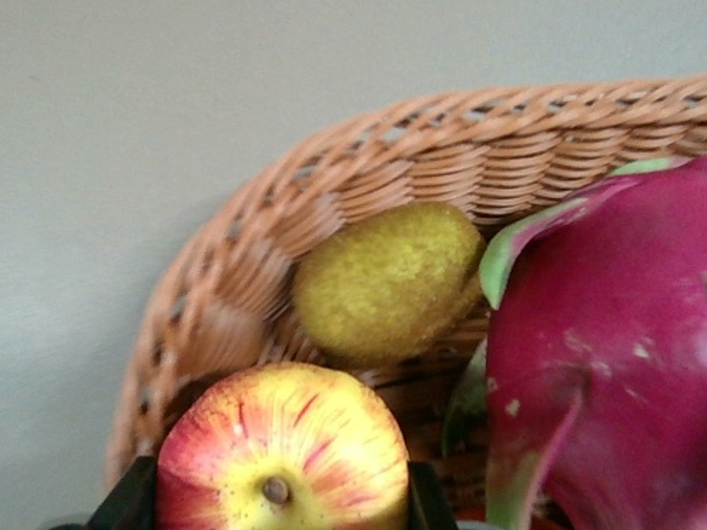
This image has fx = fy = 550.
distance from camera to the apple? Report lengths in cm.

13.1

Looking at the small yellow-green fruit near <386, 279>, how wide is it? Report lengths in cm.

6.4

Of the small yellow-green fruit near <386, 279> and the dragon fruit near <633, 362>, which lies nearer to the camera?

dragon fruit

